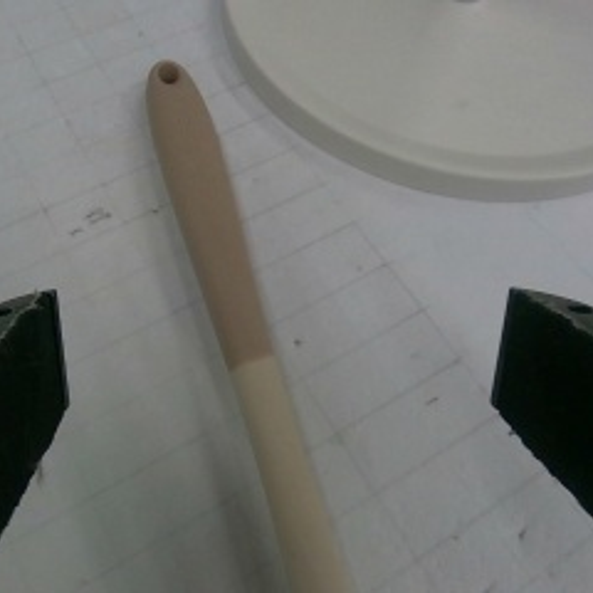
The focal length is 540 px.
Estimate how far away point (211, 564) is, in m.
0.14
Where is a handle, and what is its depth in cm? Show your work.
Pixel: (231, 285)
Edge pixels: (218, 337), (268, 323)
Apparent size = √((268 - 218)² + (337 - 323)²) = 52 px
Actual size ≈ 1.6 cm
Depth = focal length × actual size / apparent size = 540 × 1.6 / 52 = 16.6 cm
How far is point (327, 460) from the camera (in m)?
0.16
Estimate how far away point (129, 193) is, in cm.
19.5
